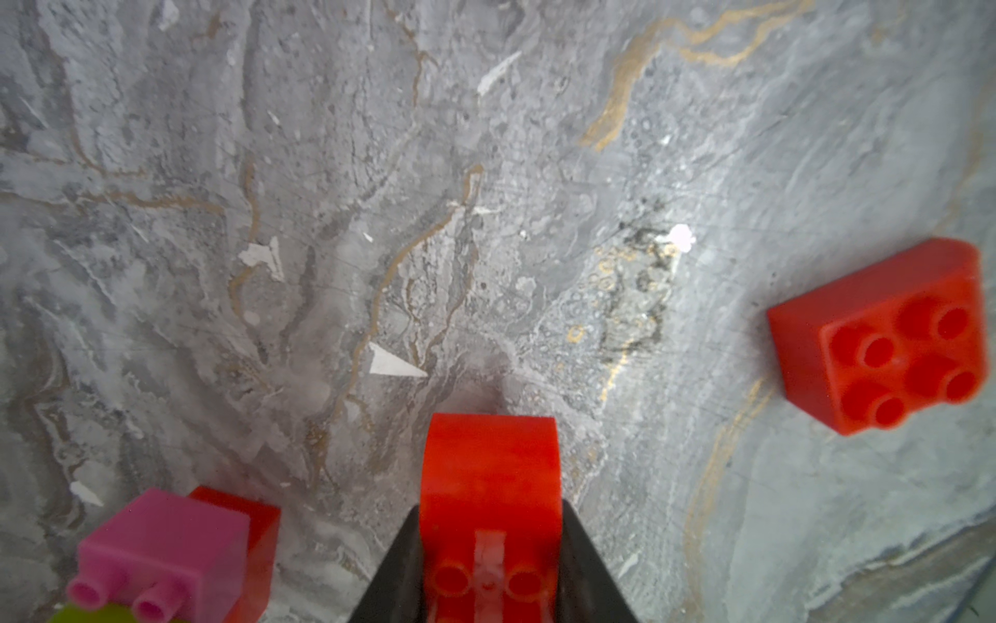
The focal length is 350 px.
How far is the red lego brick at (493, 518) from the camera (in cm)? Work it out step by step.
Actual size ~ 3.2 cm
Edge pixels: (419, 518), (561, 518)
Size in pixels = 561 - 419 = 142 px
Distance = focal length * actual size / size in pixels = 350 * 3.2 / 142 = 7.9 cm
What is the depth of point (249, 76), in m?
0.09
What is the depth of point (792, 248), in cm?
9.8
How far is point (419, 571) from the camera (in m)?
0.08
